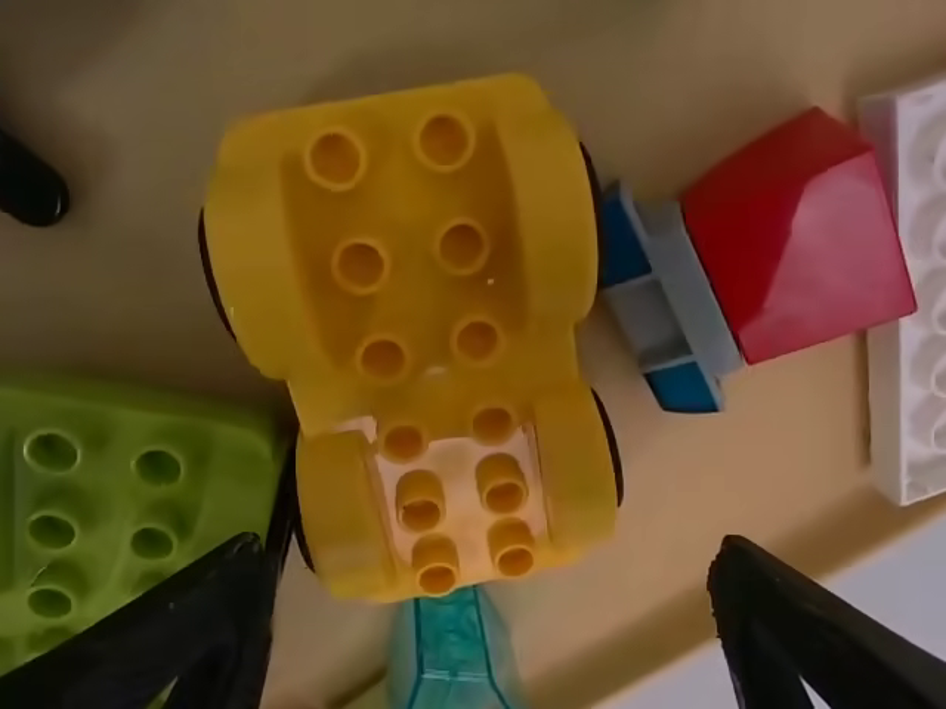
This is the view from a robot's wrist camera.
**Taking x as the pixel column, increasing rightward, which object would argmax over x return: the red block at pixel [790, 220] or the green block at pixel [126, 480]?**
the red block

**Which of the two gets the smaller horizontal pixel coordinate, the green block at pixel [126, 480] or the red block at pixel [790, 220]?**
the green block

